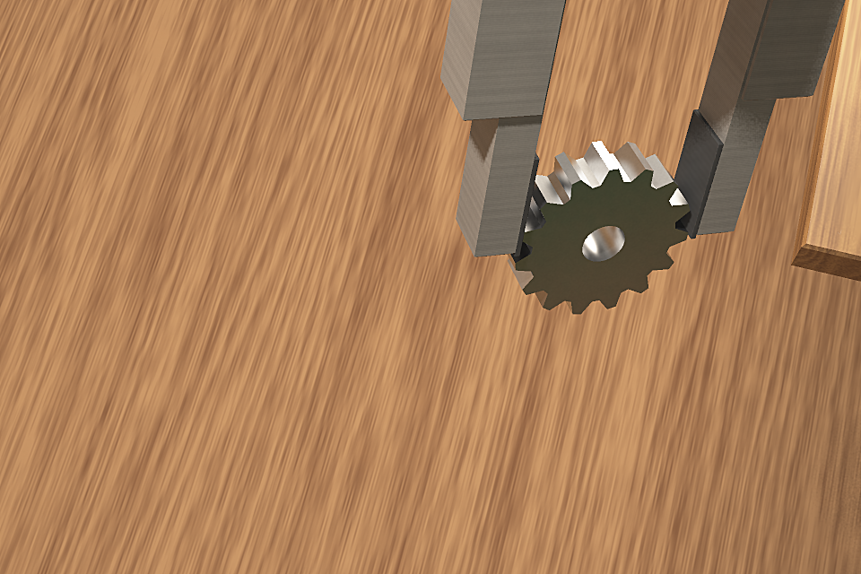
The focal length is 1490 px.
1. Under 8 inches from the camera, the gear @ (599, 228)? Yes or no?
No
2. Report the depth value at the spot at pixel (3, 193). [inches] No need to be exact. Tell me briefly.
Looks like 72 inches.
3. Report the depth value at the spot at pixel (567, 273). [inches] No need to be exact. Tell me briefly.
18 inches.
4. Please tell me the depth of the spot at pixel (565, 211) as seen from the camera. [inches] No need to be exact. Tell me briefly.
Estimated at 17 inches.
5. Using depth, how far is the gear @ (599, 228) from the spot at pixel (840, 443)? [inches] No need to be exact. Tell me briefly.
Roughly 53 inches.
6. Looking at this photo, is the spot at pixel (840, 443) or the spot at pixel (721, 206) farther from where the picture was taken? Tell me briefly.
Looks like the spot at pixel (840, 443).
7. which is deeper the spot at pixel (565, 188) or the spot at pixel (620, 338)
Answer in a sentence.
The farther one is the spot at pixel (620, 338).
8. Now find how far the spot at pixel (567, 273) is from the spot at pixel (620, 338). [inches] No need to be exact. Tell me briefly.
52 inches
